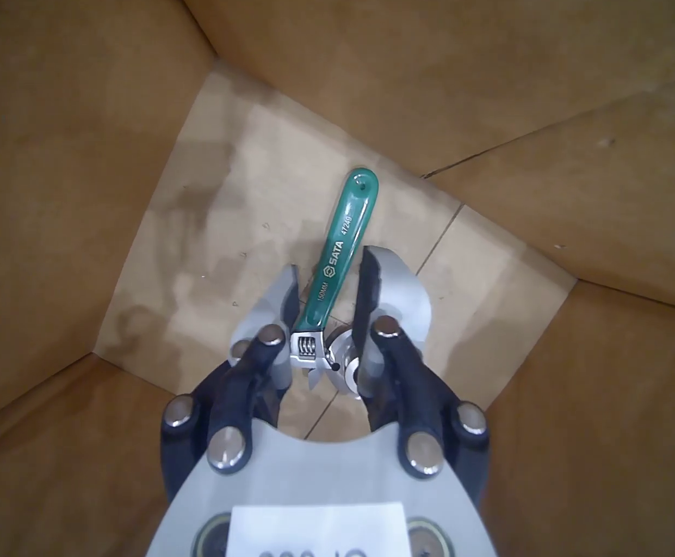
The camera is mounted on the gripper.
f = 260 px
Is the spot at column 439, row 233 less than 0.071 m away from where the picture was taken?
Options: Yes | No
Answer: No
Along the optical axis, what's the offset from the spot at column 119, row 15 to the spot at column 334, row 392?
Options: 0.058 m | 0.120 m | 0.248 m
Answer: 0.120 m
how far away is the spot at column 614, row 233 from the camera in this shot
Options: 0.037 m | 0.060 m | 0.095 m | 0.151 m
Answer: 0.095 m
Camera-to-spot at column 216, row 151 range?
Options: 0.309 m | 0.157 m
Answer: 0.157 m
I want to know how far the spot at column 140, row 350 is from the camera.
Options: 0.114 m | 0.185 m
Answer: 0.185 m
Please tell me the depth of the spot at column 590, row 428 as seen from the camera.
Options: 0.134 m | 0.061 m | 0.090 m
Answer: 0.134 m
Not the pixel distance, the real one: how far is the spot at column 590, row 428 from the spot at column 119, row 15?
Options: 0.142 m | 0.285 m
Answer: 0.285 m
